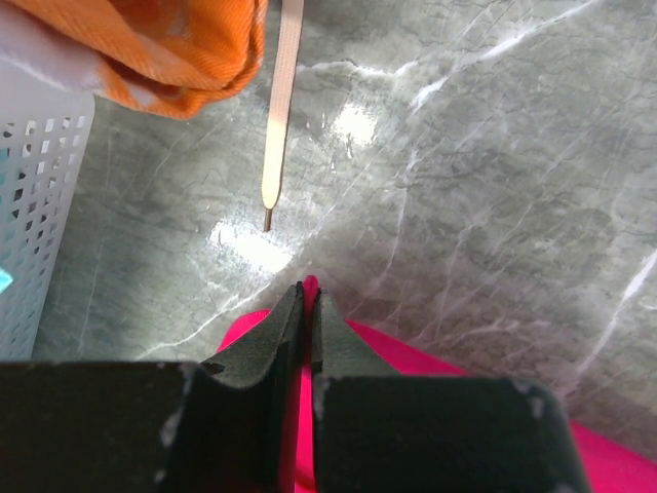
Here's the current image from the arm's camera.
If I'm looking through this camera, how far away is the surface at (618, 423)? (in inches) roughly 9 inches
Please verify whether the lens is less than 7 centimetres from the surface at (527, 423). yes
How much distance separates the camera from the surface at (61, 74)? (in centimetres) roughly 8 centimetres
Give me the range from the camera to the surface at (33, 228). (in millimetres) roughly 204 millimetres
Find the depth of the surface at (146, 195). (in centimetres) roughly 24 centimetres
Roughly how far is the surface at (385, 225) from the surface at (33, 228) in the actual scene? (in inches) roughly 7 inches
